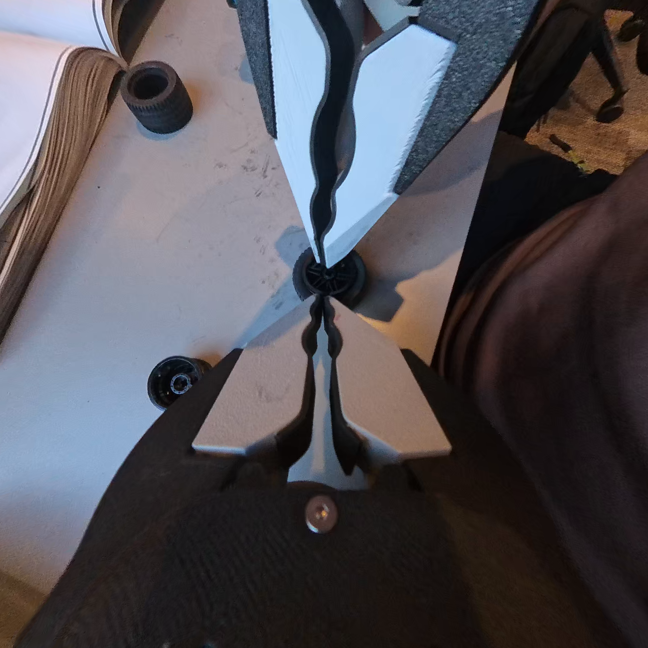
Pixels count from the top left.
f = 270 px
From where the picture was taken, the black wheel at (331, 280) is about 15.7 cm away.
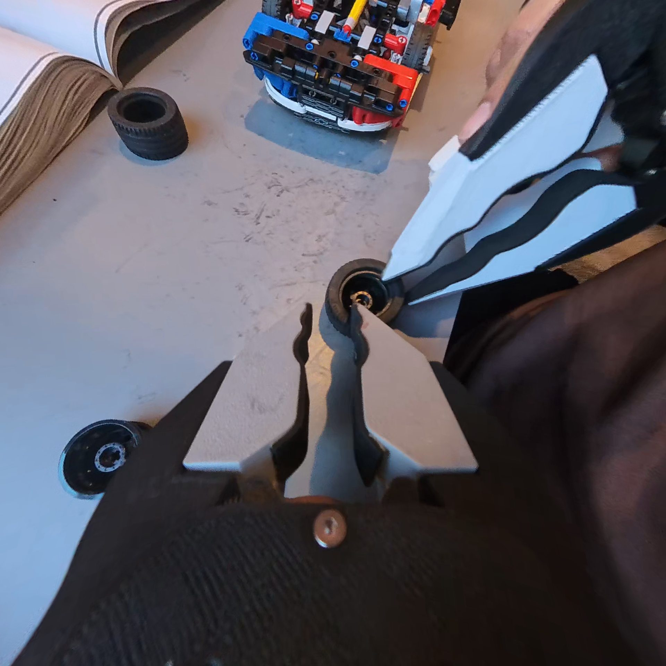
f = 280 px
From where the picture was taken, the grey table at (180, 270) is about 17.3 cm away.
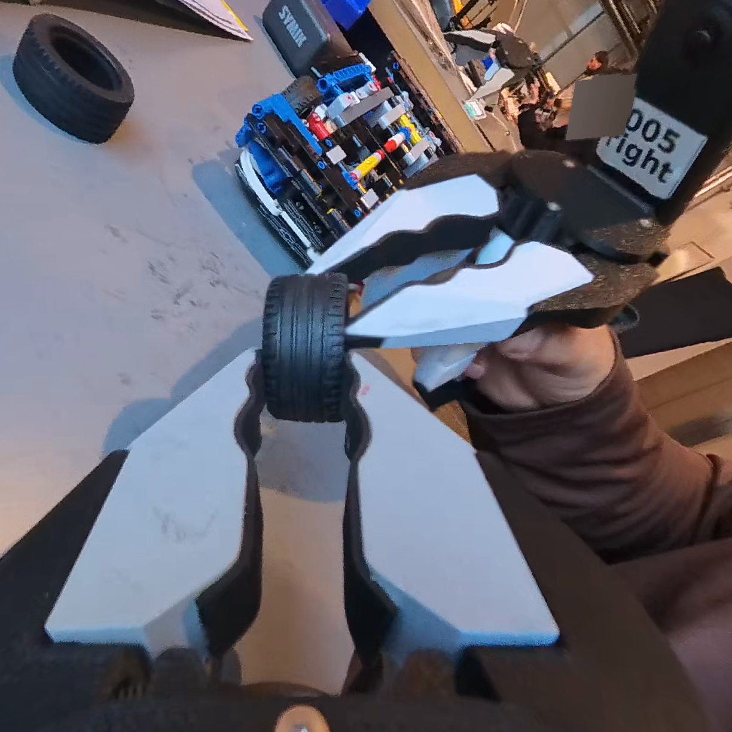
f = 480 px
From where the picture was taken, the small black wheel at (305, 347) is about 12.8 cm away.
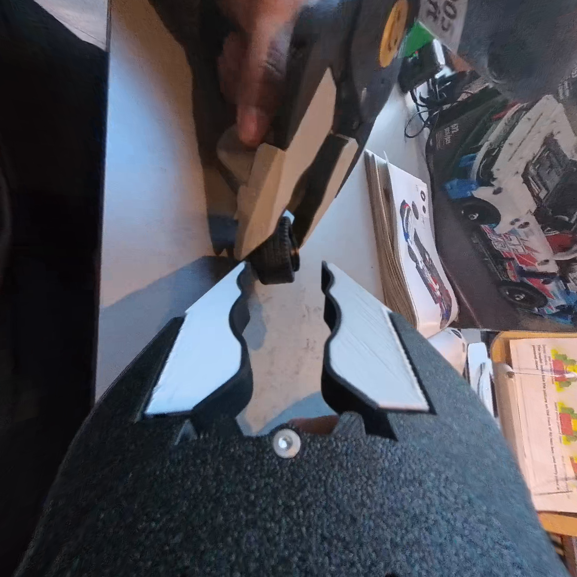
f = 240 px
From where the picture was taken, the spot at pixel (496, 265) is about 38.9 cm away.
